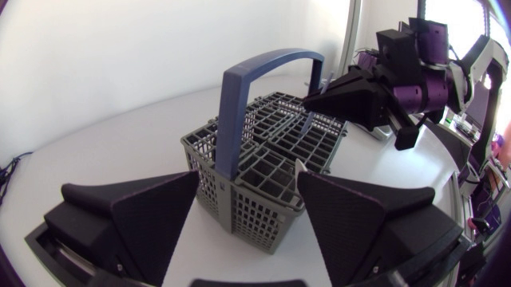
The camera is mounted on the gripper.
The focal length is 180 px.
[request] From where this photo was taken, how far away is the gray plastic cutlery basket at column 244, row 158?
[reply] Approximately 17.6 cm
